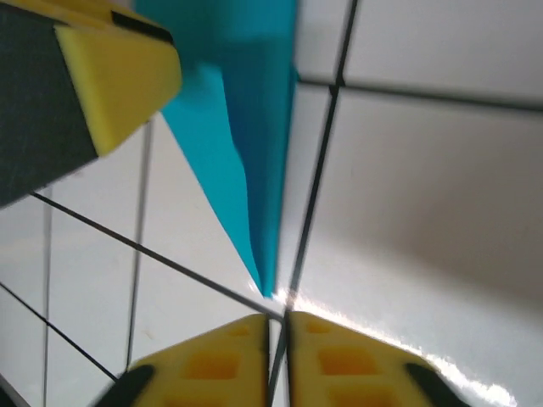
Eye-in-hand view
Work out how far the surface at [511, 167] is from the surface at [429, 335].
around 6.2 centimetres
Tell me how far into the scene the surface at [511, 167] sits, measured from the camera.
around 10.0 centimetres
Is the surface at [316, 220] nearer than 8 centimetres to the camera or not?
no
